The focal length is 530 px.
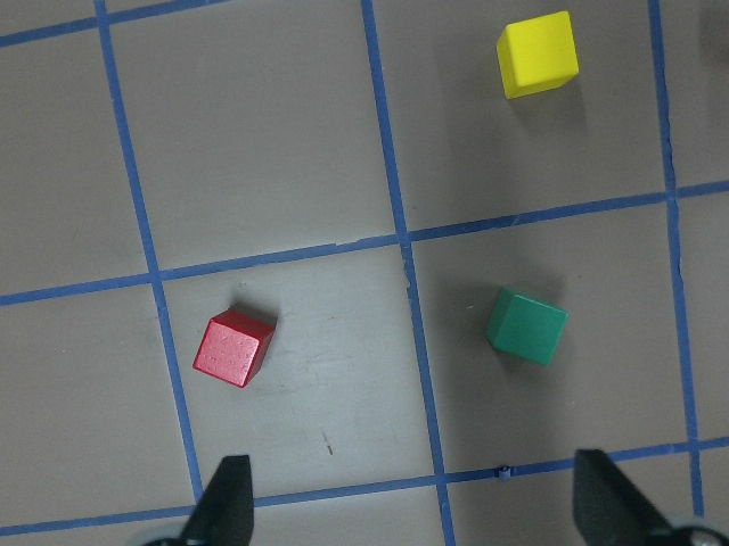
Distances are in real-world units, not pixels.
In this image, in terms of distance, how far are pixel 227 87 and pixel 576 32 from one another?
314mm

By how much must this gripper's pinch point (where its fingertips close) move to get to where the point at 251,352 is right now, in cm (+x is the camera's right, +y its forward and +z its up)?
(-11.4, 30.1, -1.0)

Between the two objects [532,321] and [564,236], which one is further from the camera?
[564,236]

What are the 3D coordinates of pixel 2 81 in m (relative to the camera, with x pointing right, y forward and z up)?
(-0.341, 0.491, 0.182)

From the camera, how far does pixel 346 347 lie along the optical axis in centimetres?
50.7

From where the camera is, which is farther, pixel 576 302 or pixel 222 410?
pixel 222 410

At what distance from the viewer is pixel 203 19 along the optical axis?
476 mm

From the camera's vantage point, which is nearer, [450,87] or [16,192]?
[450,87]

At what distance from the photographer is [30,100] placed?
0.492 m

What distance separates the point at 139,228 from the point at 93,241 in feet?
0.155

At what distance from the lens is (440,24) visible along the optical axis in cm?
46.6

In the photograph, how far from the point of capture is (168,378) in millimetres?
520

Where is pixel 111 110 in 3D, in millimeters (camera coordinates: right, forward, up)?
(-238, 490, 153)

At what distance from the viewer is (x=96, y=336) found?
517 millimetres

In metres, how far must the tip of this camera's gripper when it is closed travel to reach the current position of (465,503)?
0.405

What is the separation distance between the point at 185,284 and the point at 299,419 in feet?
0.561

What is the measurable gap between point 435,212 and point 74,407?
40.6 cm

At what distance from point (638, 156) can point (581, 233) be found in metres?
0.084

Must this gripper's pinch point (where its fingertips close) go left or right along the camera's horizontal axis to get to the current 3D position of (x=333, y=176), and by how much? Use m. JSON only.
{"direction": "left", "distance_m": 0.044}

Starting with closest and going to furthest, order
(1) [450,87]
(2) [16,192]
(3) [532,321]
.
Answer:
1. (3) [532,321]
2. (1) [450,87]
3. (2) [16,192]

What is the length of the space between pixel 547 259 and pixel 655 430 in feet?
0.641

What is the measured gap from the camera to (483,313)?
0.496 m

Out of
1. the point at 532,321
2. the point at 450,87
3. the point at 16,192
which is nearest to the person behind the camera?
the point at 532,321

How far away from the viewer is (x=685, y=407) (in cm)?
49.7

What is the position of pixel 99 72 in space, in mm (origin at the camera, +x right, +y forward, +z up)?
(-247, 486, 187)

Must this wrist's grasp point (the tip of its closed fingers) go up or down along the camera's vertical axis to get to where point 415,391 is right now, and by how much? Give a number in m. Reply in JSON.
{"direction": "down", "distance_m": 0.055}

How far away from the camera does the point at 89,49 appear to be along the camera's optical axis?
0.484 meters
